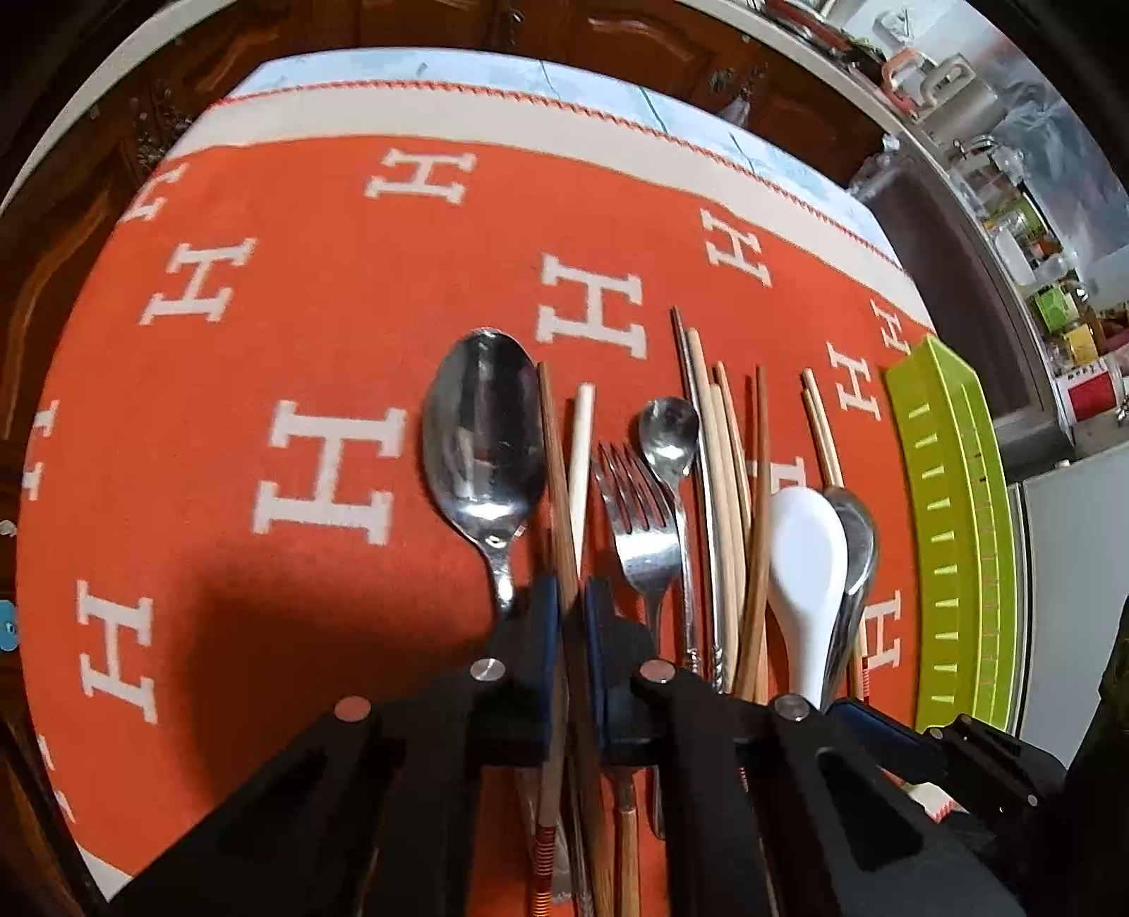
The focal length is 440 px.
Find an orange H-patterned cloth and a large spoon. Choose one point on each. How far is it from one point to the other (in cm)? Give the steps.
Orange H-patterned cloth: pixel (237, 552), depth ~ 10.8 cm
Large spoon: pixel (484, 447), depth ~ 12.1 cm
Offset in the image plane ~ 8.7 cm
Depth offset = 12.1 - 10.8 = 1.3 cm
Distance = sqrt(offset in the image plane**2 + depth offset**2) = sqrt(8.7**2 + 1.3**2) = 8.8 cm
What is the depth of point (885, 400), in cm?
22.9
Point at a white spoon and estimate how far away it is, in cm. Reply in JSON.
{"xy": [809, 542], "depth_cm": 14.9}
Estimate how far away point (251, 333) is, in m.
0.124
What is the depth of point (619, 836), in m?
0.118
